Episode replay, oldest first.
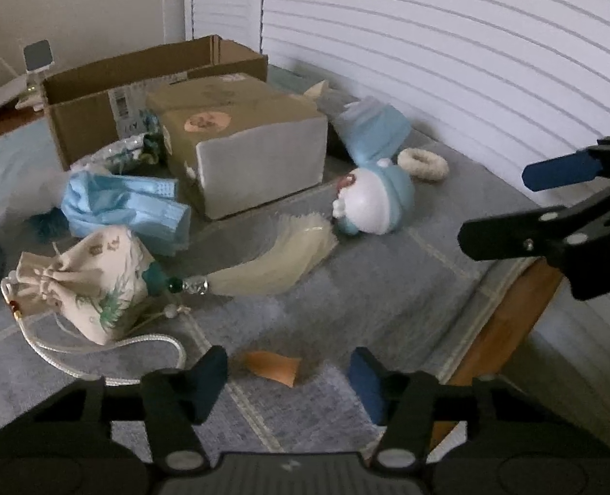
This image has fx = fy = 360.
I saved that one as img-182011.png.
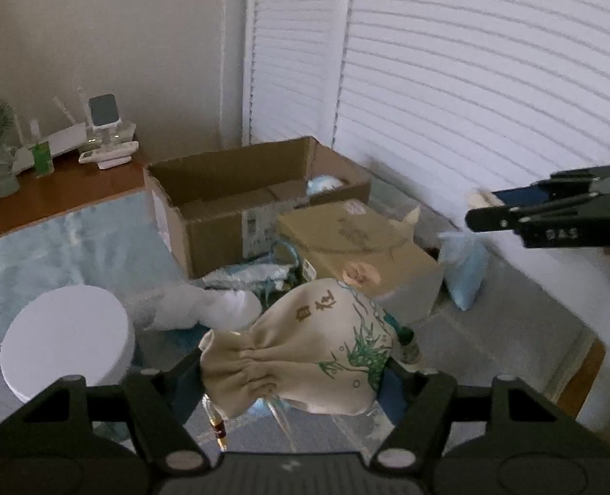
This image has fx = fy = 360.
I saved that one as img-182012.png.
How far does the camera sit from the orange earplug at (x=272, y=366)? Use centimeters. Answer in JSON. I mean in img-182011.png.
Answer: {"estimate_cm": 15.2}
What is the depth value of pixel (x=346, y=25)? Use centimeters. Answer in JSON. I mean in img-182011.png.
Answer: {"estimate_cm": 40.6}
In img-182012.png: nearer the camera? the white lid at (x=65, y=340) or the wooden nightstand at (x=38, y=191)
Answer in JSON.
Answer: {"estimate": "white lid"}
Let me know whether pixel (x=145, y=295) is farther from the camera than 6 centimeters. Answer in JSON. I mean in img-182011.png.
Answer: {"estimate": true}
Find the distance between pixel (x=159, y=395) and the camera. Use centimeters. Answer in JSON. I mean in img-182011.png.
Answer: {"estimate_cm": 8.1}
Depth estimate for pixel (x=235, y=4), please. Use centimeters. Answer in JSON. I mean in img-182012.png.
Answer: {"estimate_cm": 82.0}
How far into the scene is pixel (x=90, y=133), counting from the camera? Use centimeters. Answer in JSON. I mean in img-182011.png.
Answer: {"estimate_cm": 26.3}
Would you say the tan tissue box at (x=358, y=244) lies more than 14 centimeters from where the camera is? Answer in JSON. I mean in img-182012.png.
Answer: {"estimate": true}
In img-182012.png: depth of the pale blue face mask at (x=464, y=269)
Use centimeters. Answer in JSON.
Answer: {"estimate_cm": 32.7}
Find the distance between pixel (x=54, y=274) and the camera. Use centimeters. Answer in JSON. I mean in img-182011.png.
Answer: {"estimate_cm": 15.5}
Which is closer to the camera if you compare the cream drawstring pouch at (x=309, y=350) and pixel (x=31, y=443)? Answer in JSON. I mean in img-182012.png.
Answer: {"estimate": "pixel (x=31, y=443)"}
